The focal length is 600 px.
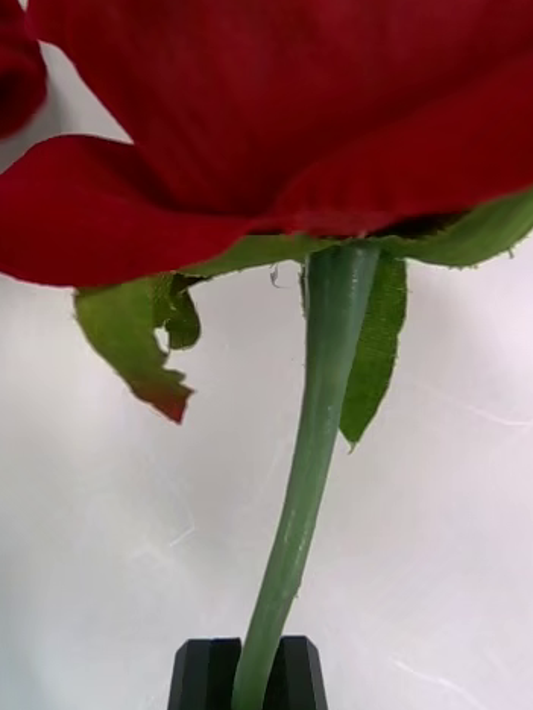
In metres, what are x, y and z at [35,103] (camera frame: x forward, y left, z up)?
(0.144, 0.057, 0.062)

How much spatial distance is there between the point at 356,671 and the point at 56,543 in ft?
0.308

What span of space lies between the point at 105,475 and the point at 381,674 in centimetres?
9.8

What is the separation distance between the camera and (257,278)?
165 mm

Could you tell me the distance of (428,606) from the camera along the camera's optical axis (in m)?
0.172

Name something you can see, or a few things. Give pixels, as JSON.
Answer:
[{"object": "red flower", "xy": [333, 38]}]

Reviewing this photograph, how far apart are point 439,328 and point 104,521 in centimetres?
10.9

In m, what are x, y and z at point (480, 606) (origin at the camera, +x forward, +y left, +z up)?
(0.173, -0.061, -0.072)

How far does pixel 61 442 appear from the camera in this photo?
0.546 ft

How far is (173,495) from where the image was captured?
0.552 feet

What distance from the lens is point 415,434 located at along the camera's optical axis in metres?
0.169

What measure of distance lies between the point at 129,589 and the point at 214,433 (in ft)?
0.171

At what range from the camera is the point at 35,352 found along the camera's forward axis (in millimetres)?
165

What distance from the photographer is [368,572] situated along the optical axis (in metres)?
0.171

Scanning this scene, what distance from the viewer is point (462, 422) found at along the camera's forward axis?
0.169 m
